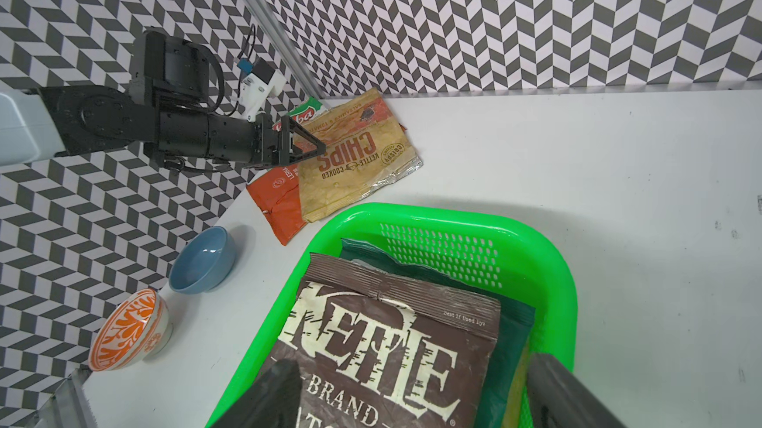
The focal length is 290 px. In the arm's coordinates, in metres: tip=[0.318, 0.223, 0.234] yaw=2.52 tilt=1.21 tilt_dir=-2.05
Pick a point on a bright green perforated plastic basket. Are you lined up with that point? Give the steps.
Bright green perforated plastic basket: at (484, 249)
Going straight down, the gripper lands at: (470, 419)
Offset right in the image ≈ 0.031 m
Offset up in the image ≈ 0.125 m
Image right, in the arm's axes = (cos(yaw), sin(yaw)) = (cos(2.52), sin(2.52)) = (-0.813, 0.582)
Image up, in the arm's axes = (-sin(yaw), cos(yaw)) = (-0.582, -0.813)
Move = offset right · image right + offset up · image up = 0.031 · (-0.813, 0.582) + 0.125 · (-0.582, -0.813) = (-0.098, -0.084) m
New position = tip + move = (0.318, 0.223) + (-0.098, -0.084) = (0.220, 0.139) m
Distance to move = √((-0.098)² + (-0.084)²) = 0.129 m
Lined up (within 0.02 m)? 0.129 ≥ 0.02, so no
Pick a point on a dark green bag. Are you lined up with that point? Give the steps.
Dark green bag: at (517, 313)
Going straight down, the gripper lands at: (470, 419)
Offset right in the image ≈ 0.045 m
Offset up in the image ≈ 0.071 m
Image right, in the arm's axes = (cos(yaw), sin(yaw)) = (cos(2.52), sin(2.52)) = (-0.813, 0.582)
Image up, in the arm's axes = (-sin(yaw), cos(yaw)) = (-0.582, -0.813)
Move = offset right · image right + offset up · image up = 0.045 · (-0.813, 0.582) + 0.071 · (-0.582, -0.813) = (-0.078, -0.032) m
New position = tip + move = (0.318, 0.223) + (-0.078, -0.032) = (0.240, 0.191) m
Distance to move = √((-0.078)² + (-0.032)²) = 0.084 m
Lined up (within 0.02 m)? 0.084 ≥ 0.02, so no
